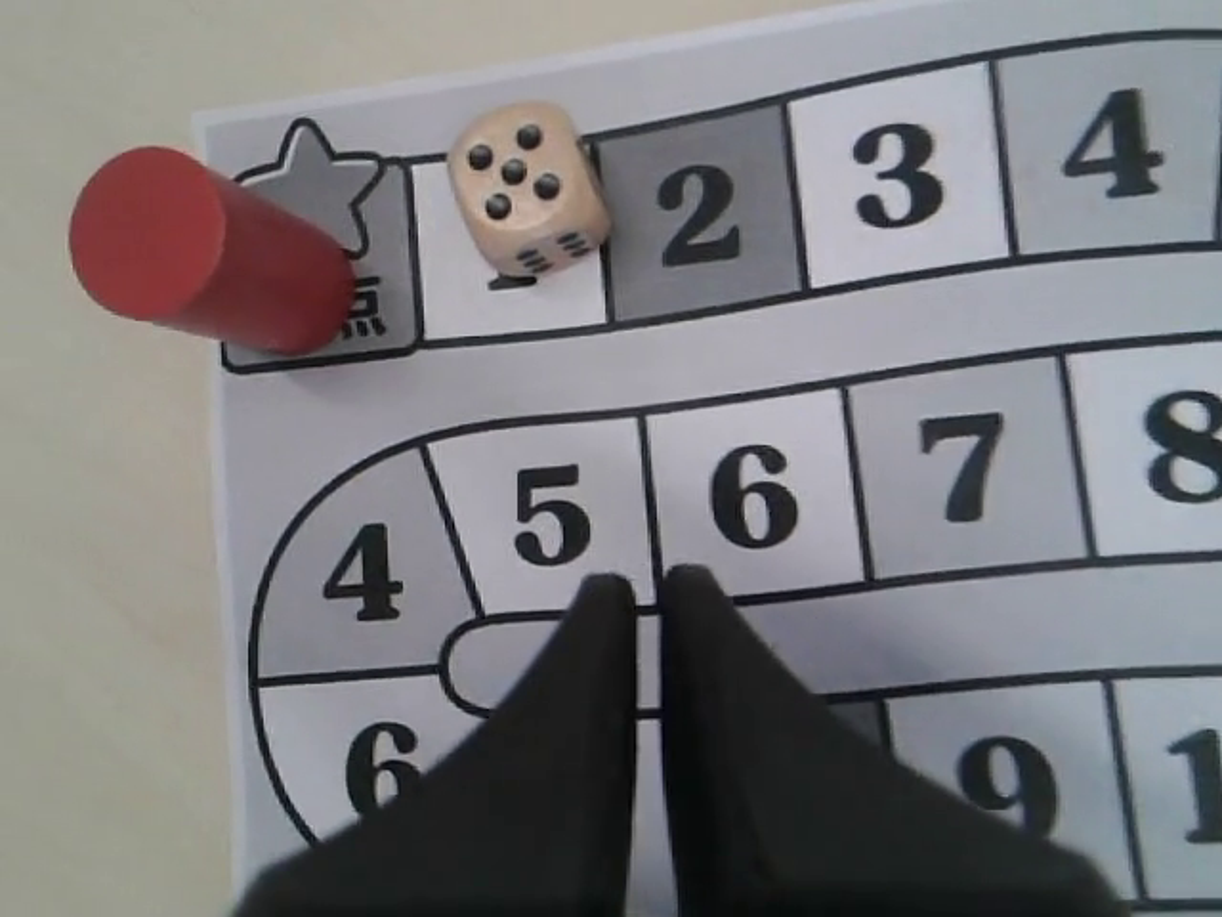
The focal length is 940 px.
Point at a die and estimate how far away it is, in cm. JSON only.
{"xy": [524, 180], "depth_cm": 20.0}
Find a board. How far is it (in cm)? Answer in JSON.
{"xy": [881, 363], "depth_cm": 21.3}
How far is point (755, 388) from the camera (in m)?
0.22
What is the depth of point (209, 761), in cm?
23.2
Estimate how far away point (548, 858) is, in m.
0.06
